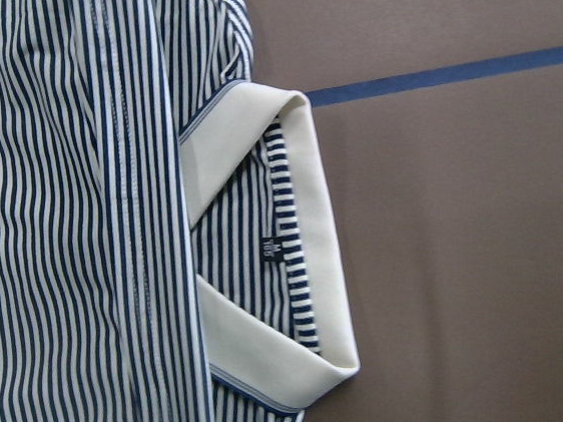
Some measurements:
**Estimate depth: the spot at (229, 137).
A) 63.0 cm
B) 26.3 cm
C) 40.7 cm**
B)

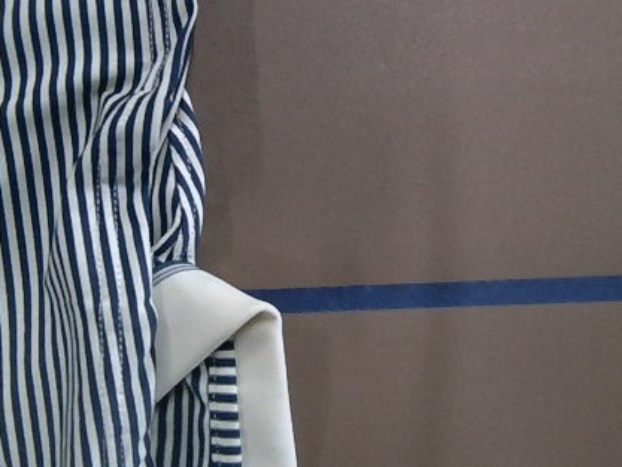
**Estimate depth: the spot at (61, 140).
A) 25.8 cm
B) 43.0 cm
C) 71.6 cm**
A)

